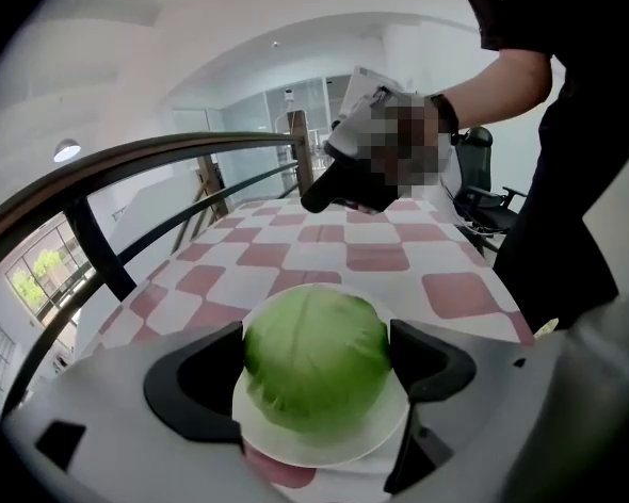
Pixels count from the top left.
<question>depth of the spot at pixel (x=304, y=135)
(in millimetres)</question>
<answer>about 1340 millimetres</answer>
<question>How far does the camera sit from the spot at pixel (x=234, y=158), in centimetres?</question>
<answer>about 373.8 centimetres</answer>
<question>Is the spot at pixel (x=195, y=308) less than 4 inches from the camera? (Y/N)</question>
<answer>N</answer>
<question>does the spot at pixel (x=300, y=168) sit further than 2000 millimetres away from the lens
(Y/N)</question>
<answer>N</answer>
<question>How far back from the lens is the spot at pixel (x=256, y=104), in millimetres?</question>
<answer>about 2822 millimetres</answer>
